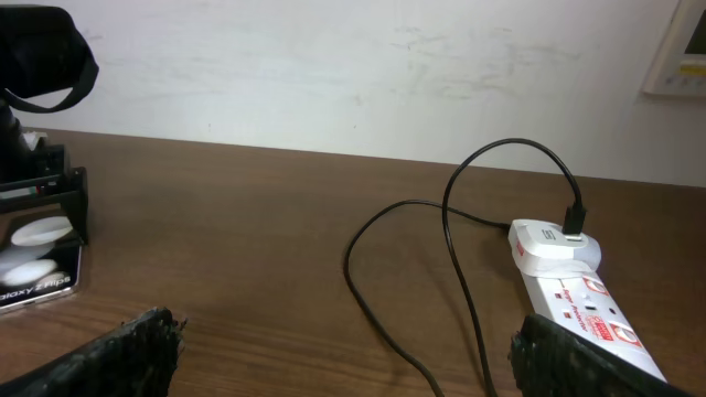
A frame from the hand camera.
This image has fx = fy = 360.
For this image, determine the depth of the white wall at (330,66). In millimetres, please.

572 mm

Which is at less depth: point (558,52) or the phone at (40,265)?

The phone at (40,265)

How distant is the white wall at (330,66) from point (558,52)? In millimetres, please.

339 mm

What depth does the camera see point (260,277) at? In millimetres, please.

357 mm

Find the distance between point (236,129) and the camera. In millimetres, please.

646 mm

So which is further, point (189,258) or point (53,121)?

Point (53,121)

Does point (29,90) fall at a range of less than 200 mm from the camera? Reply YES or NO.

NO

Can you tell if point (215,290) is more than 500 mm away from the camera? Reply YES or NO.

NO

